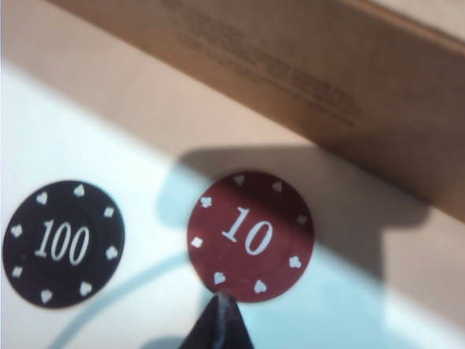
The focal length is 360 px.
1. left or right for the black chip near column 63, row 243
Left.
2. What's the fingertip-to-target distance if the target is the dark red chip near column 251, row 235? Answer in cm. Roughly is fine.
2 centimetres.
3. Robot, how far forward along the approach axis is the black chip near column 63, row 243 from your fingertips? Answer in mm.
18 millimetres.
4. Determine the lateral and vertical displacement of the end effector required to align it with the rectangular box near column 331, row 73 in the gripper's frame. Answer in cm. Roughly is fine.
Right by 2 centimetres; up by 6 centimetres.
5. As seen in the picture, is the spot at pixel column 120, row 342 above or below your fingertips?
Below.
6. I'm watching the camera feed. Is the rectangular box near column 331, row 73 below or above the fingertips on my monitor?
Above.
